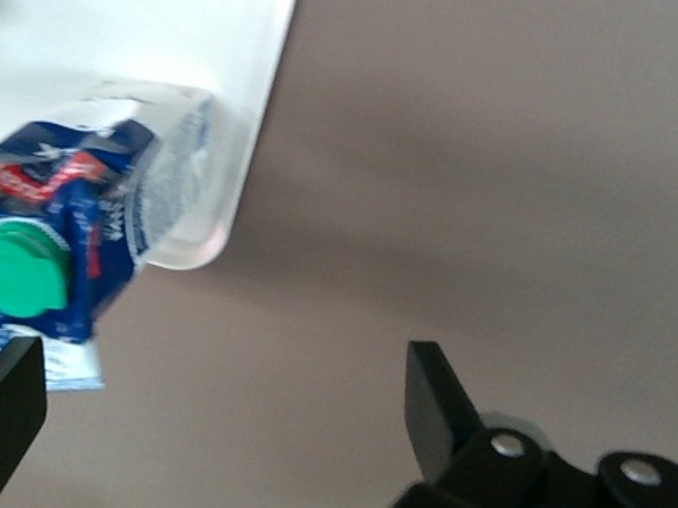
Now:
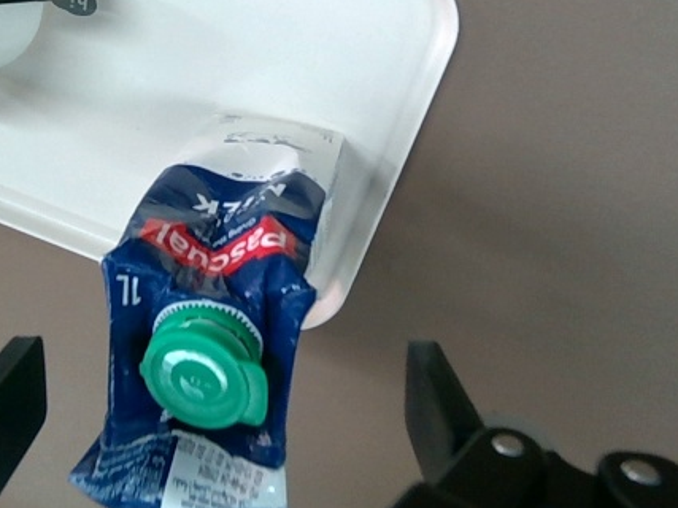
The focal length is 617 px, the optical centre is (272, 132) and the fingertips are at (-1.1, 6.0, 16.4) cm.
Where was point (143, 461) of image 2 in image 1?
out of view
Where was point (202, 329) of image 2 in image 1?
[7, 237]
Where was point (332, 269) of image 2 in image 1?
[215, 211]
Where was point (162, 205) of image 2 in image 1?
[5, 153]
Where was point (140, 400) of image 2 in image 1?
out of view
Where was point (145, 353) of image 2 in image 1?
out of view
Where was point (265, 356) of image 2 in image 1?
[71, 257]
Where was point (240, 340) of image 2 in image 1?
[41, 244]
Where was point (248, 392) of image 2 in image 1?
[48, 283]
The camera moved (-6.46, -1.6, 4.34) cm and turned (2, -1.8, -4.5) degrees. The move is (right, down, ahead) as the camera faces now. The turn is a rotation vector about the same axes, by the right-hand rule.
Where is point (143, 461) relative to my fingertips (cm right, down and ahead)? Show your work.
Match in image 1: out of view, so can't triangulate
Depth by eye ≈ 16.9 cm
Right of the camera = (x − centre x) × depth / focal length = (143 − 272) × 16.9 / 617 = -3.5 cm
Down from the camera = (y − centre y) × depth / focal length = (461 − 132) × 16.9 / 617 = 9.0 cm
From the fingertips = (right, down, depth) − fingertips = (-3.5, 9.0, 16.9) − (-1.1, 6.0, 16.4) = (-2.4, 3.0, 0.5) cm
Between the fingers? no
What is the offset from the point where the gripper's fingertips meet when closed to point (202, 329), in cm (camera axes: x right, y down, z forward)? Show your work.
Match in image 1: (7, 237)
Lens distortion: small
Corrected for the turn = (7, 237) rotated by (-2, 1.8, 4.5) degrees = (20, 237)
Disparity in x = 20 − 202 = -182 px
Pixels from centre = 20 − 272 = -252 px
Depth = (focal length × move right − pixels from centre × move ahead) / disparity = (617 × (-6.46) − (-252) × 4.34) / (-182) = (-3985.82 − (-1093.68)) / (-182) = -2892.14 / (-182) = 15.9 cm
Right of the camera = (x − centre x) × depth / focal length = (202 − 272) × 15.9 / 617 = -1.8 cm
Down from the camera = (y − centre y) × depth / focal length = (329 − 132) × 15.9 / 617 = 5.1 cm
From the fingertips = (right, down, depth) − fingertips = (-1.8, 5.1, 15.9) − (-1.1, 6.0, 16.4) = (-0.7, -0.9, -0.5) cm
Between the fingers? yes
